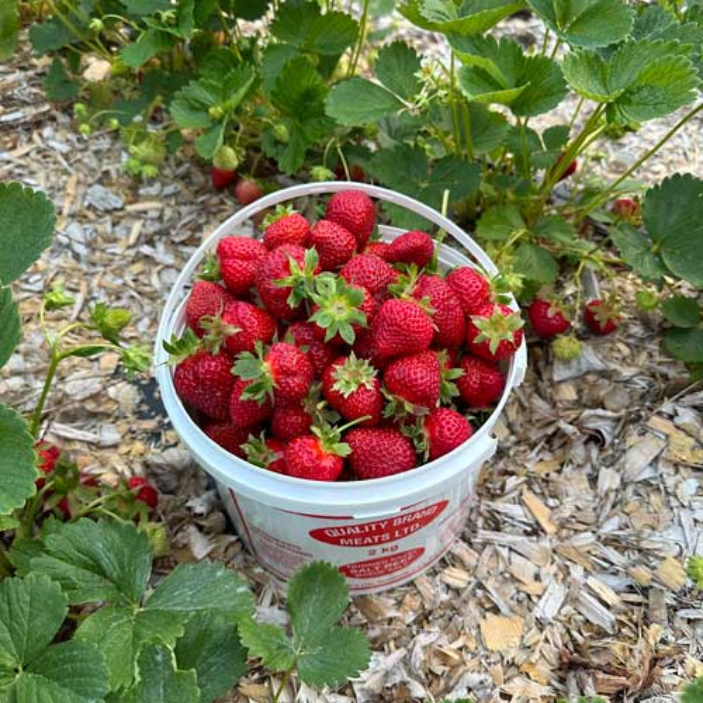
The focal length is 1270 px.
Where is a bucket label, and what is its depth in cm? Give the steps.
Location: (378, 529)
Opposite edges: (314, 539), (446, 506)
Size in the image = √((446 − 314)² + (539 − 506)²) = 136 px
Physical size ≈ 7.1 cm
Distance = focal length × physical size ÷ size in the image = 1270 × 7.1 ÷ 136 = 66.3 cm
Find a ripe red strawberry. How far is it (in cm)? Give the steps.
Location: (276, 373)
Opposite edges: (234, 369), (314, 376)
Size in the image = √((314 − 234)² + (376 − 369)²) = 80 px
Physical size ≈ 4.1 cm
Distance = focal length × physical size ÷ size in the image = 1270 × 4.1 ÷ 80 = 65.1 cm
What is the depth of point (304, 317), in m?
0.682
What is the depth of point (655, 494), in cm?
77.2
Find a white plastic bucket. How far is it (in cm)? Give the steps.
Location: (340, 511)
Opposite edges: (262, 198), (380, 589)
Size in the image = √((380 − 262)² + (589 − 198)²) = 408 px
Physical size ≈ 21.4 cm
Distance = focal length × physical size ÷ size in the image = 1270 × 21.4 ÷ 408 = 66.6 cm
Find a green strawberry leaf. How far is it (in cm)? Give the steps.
Location: (634, 79)
Opposite edges: (564, 73), (698, 85)
Size in the image = √((698 − 564)² + (85 − 73)²) = 135 px
Physical size ≈ 7.3 cm
Distance = focal length × physical size ÷ size in the image = 1270 × 7.3 ÷ 135 = 68.7 cm
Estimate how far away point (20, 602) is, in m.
0.612
